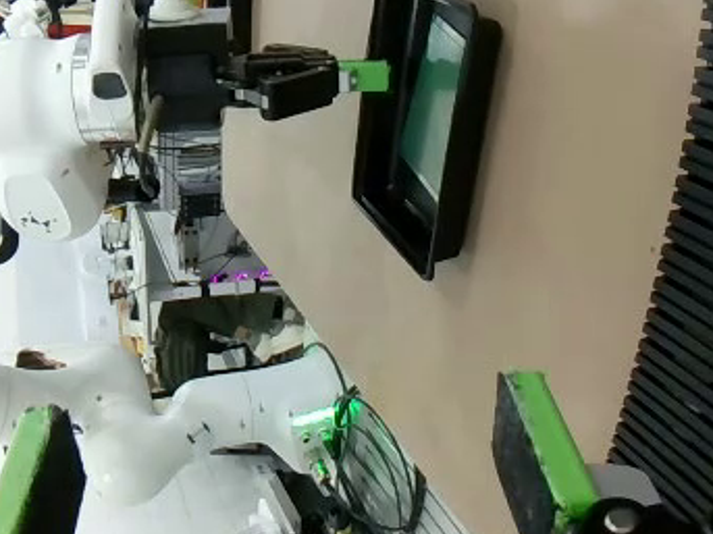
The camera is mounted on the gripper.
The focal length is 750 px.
how far away is the point at (387, 385) from the camera in this shot

Roughly 658mm from the viewpoint.

From where this photo was taken, how far away is the point at (346, 256)?

The depth is 720mm.

How far into the scene is the point at (599, 310), counting from the camera?

393mm from the camera.

Roughly how much farther back than the point at (368, 391) is the point at (208, 364)?

Roughly 2873mm farther from the camera.

From this vantage point, how far off is the point at (614, 192)?

Roughly 371mm.

What's the z-distance of the point at (165, 385) from the camera?

I'd say 3217mm.

